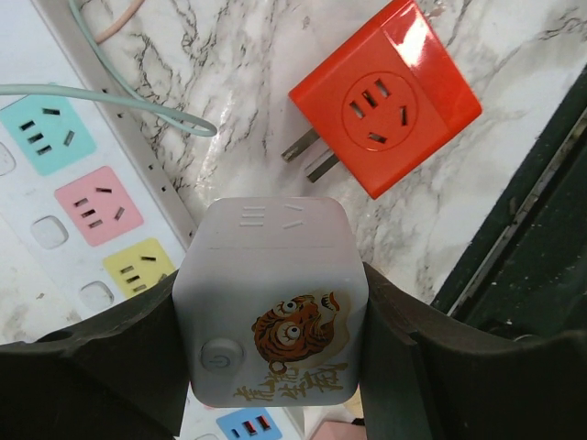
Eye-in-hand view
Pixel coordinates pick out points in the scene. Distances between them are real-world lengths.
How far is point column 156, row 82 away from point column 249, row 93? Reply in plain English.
Point column 156, row 82 and point column 249, row 93 are 5 centimeters apart.
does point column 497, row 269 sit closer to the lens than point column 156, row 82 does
no
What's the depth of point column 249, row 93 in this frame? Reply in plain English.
Point column 249, row 93 is at a depth of 20 centimeters.
